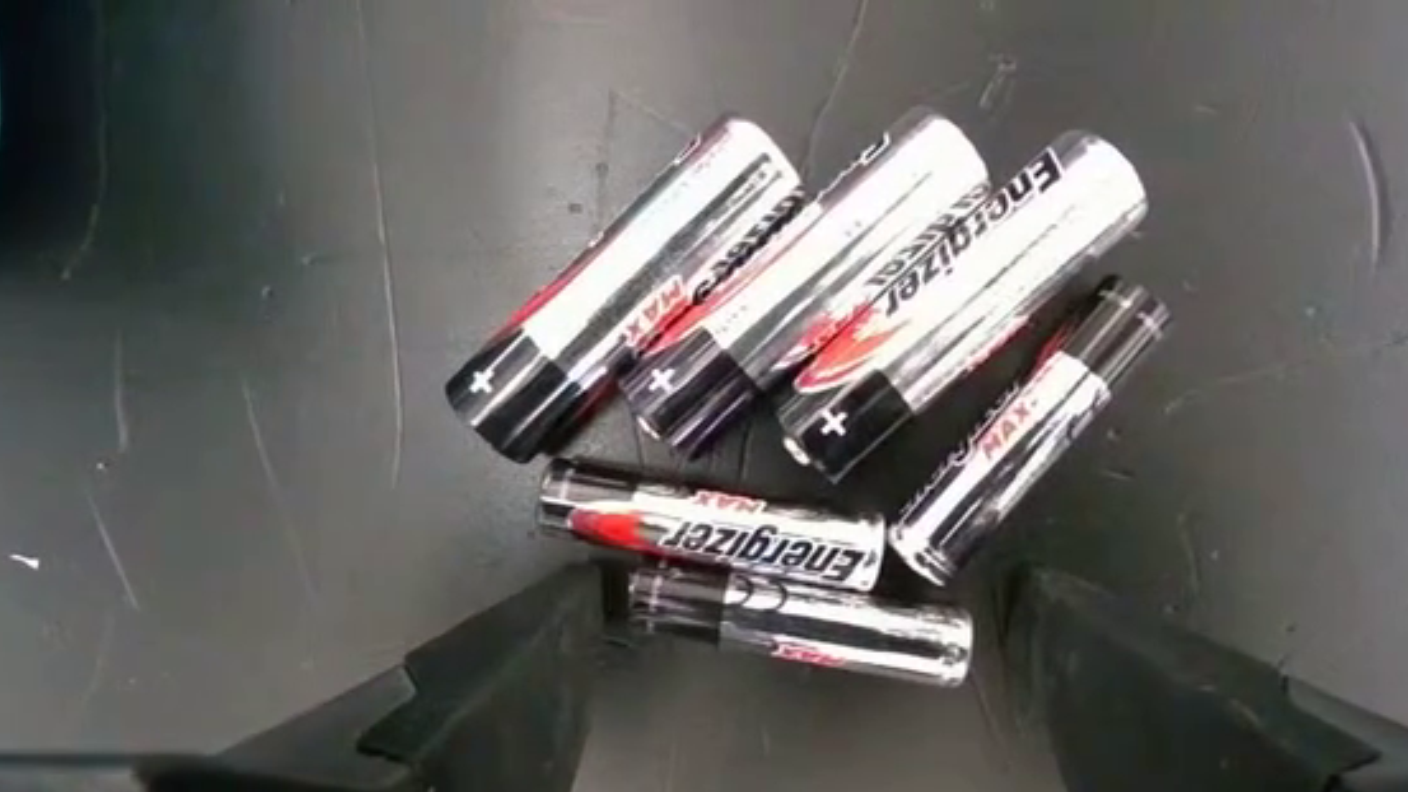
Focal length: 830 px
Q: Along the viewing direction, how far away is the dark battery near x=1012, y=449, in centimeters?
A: Approximately 10.3 cm.
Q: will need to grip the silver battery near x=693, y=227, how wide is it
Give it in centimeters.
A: Close to 1.4 cm.
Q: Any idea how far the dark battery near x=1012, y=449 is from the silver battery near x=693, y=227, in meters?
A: About 0.048 m.
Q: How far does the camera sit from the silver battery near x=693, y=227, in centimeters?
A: Approximately 10.1 cm.
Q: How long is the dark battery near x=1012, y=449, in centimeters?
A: Estimated 4.5 cm.
